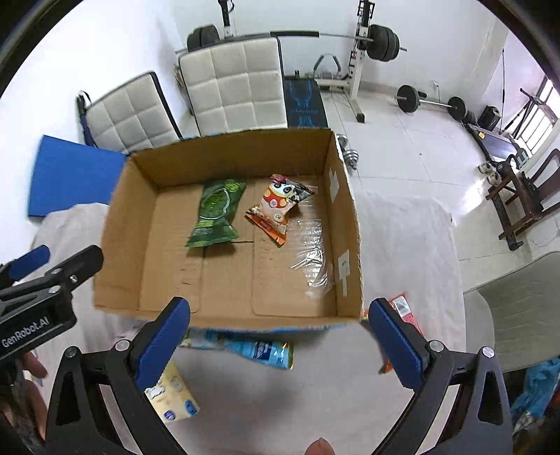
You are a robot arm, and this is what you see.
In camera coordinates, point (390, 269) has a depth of 291mm.
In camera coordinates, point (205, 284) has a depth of 293mm.
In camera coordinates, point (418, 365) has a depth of 55mm.
